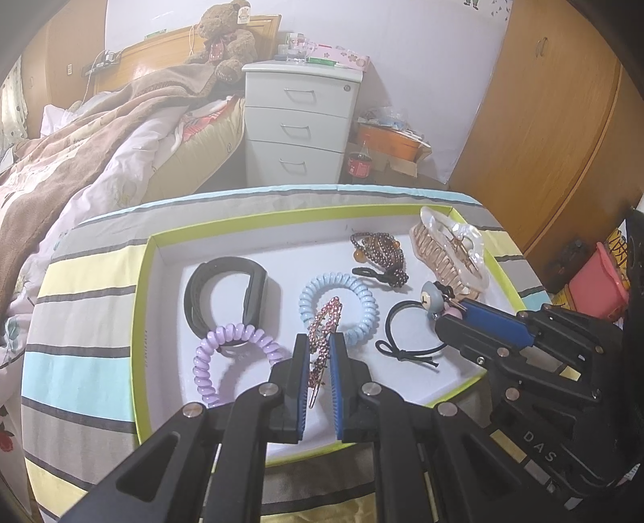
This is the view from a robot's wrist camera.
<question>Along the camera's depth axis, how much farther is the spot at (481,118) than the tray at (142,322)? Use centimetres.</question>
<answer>69.8cm</answer>
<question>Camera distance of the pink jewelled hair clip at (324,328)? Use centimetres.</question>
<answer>13.3cm</answer>
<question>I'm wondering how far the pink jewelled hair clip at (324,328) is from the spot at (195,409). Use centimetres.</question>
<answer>8.2cm</answer>
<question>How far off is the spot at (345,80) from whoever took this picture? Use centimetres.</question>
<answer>60.0cm</answer>
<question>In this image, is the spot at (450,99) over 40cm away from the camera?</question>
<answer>Yep</answer>
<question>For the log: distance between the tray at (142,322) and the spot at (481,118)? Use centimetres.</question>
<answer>138.6cm</answer>
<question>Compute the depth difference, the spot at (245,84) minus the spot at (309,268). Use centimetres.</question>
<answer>44.3cm</answer>
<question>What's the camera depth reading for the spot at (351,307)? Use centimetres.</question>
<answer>17.2cm</answer>
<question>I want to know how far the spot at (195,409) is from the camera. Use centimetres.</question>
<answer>6.5cm</answer>
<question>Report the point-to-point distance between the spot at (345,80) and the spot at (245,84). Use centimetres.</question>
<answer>33.6cm</answer>
